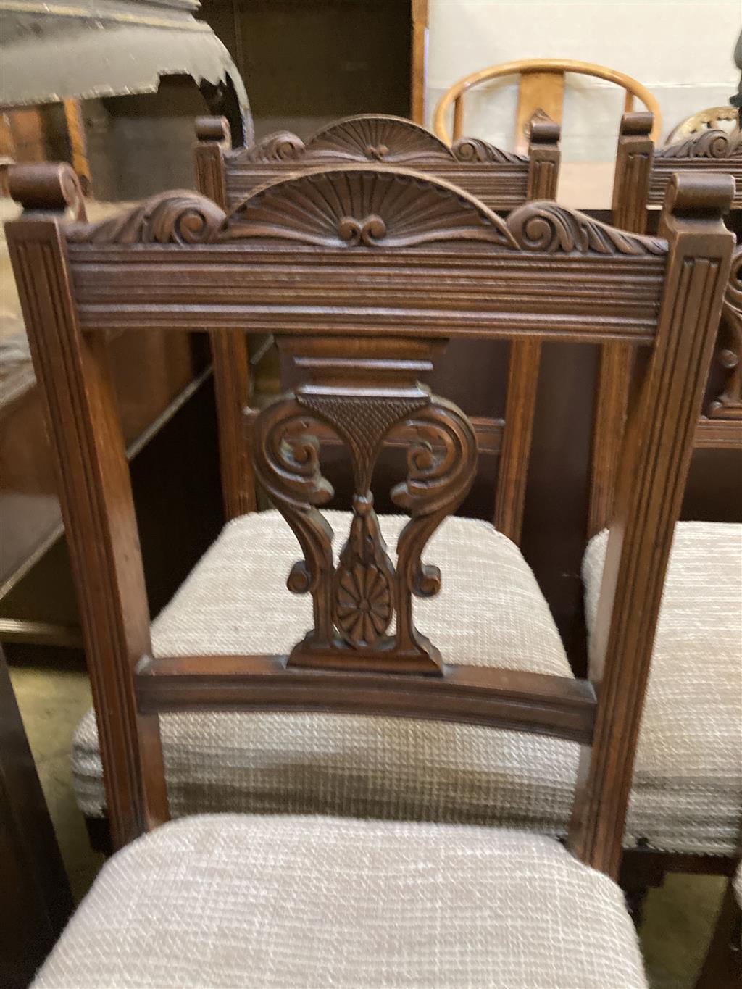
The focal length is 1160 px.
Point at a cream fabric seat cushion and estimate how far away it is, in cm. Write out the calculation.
Position in the image: (358, 745)
Edges: (89, 717), (568, 674)
Size in pixels = sqrt((568 - 89)^2 + (717 - 674)^2) = 481 px
True size: about 43.0 cm
Depth = focal length * true size / size in pixels = 1160 * 43.0 / 481 = 103.7 cm
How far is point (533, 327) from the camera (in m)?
0.76
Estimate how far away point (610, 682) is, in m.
0.86
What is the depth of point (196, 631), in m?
1.12
